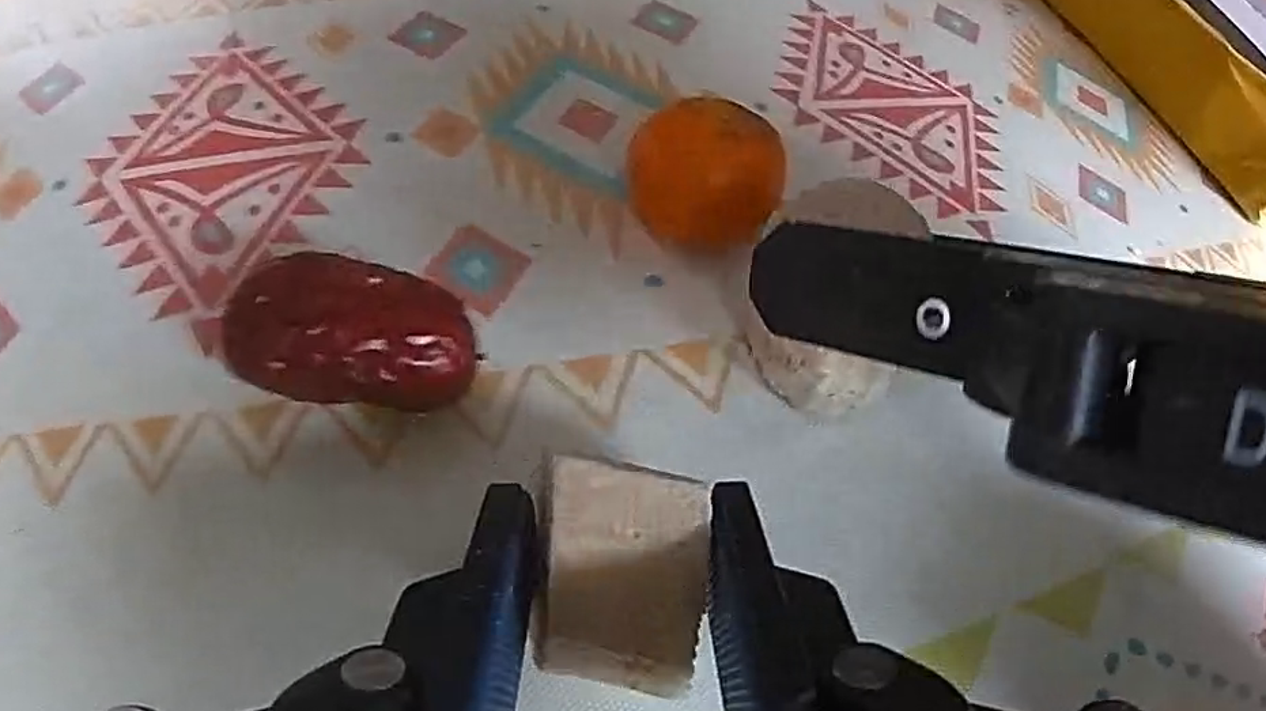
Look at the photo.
Between the dark red oblong fruit near column 322, row 326 and the orange near column 707, row 167, the nearer to the camera turns out to be the dark red oblong fruit.
Width-wise, the dark red oblong fruit near column 322, row 326 comes in at 2.4 cm.
The orange near column 707, row 167 is approximately 3.2 cm in width.
